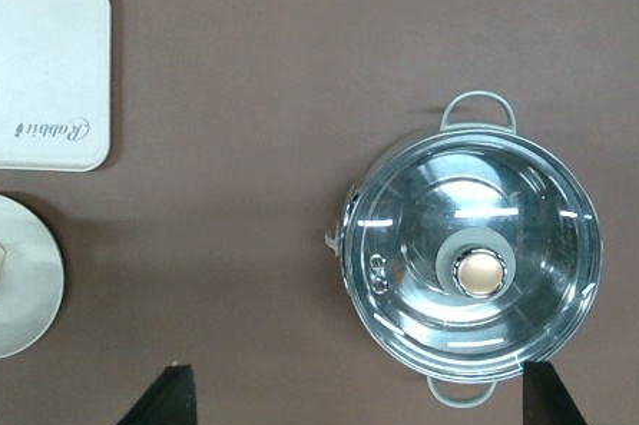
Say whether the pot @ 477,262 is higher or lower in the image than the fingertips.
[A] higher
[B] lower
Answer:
A
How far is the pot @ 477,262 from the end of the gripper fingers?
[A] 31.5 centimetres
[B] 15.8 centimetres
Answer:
A
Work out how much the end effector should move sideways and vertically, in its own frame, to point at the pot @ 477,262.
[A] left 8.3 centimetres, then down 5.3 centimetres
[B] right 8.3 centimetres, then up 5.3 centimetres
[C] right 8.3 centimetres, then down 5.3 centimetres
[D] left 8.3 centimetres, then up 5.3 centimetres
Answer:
C
